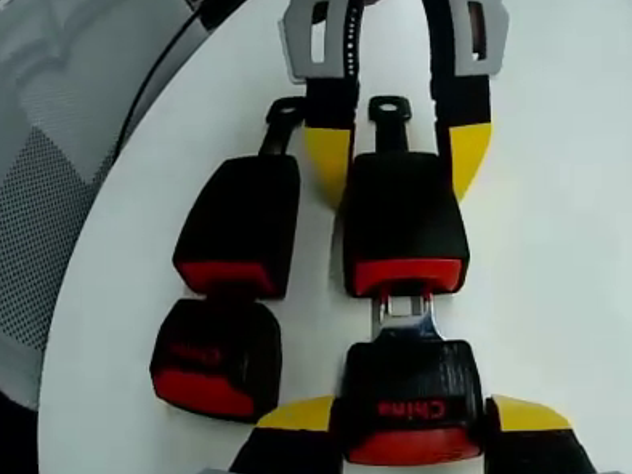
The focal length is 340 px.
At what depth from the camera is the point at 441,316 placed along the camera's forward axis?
0.449ft

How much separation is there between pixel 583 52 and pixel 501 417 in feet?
1.421

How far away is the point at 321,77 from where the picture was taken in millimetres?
130

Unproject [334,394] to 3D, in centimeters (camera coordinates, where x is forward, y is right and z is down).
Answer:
(12.5, 0.5, 6.2)

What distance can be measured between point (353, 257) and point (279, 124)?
12.6cm

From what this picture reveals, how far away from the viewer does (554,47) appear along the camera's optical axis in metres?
0.279

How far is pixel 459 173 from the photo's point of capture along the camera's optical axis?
147mm

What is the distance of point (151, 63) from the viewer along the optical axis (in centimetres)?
30.8

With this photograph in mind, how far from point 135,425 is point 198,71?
0.315 m

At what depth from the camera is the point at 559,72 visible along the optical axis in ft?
0.821

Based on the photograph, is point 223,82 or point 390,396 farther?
point 223,82

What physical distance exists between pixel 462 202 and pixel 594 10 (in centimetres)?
58.7

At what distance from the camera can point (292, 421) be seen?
0.090m

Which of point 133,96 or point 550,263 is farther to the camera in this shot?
point 133,96

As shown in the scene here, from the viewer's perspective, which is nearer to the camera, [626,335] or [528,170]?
[626,335]

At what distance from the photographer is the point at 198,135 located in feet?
0.790

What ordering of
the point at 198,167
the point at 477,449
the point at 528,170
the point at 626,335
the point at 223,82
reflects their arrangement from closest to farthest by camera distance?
the point at 477,449, the point at 626,335, the point at 528,170, the point at 198,167, the point at 223,82

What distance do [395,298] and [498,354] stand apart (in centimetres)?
5.1

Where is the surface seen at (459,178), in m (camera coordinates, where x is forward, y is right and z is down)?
(0.148, 0.066, -0.029)

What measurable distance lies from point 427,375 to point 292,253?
3.25 inches

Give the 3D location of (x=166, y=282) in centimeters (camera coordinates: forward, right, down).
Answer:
(16.9, -8.1, 2.2)

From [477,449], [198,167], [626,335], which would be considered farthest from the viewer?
[198,167]

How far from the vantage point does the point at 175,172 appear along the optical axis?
0.220 m
